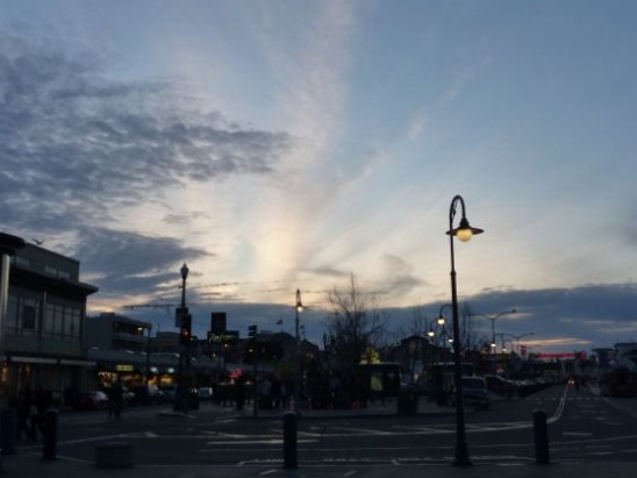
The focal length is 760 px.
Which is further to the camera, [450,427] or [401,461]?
[450,427]

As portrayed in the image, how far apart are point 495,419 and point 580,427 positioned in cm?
674

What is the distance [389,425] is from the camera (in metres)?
34.5

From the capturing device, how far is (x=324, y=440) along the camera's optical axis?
1043 inches

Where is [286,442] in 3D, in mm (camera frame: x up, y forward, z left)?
(-4504, 17025, 706)

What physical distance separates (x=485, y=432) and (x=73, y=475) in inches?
709

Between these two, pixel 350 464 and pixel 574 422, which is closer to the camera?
pixel 350 464

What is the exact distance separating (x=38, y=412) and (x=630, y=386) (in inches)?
2593

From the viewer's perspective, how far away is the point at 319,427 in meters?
33.4

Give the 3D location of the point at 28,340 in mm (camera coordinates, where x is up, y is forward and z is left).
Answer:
(-8183, 62241, 23468)

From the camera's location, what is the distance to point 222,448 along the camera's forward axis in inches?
953

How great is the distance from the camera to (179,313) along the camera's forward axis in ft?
156

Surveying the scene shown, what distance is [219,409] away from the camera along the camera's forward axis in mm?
53175

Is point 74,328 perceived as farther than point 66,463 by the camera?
Yes

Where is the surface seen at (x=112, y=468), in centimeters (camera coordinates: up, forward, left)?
(-516, 1738, 465)

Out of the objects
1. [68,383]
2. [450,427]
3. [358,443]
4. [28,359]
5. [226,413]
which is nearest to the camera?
[358,443]

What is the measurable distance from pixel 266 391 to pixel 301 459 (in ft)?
98.8

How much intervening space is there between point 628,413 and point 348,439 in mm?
24858

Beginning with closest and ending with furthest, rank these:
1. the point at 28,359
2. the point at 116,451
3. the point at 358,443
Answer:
the point at 116,451
the point at 358,443
the point at 28,359

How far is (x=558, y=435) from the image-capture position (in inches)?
1100

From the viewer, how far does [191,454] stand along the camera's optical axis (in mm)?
22345

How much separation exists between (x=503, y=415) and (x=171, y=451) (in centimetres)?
2412

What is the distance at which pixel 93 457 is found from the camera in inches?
835
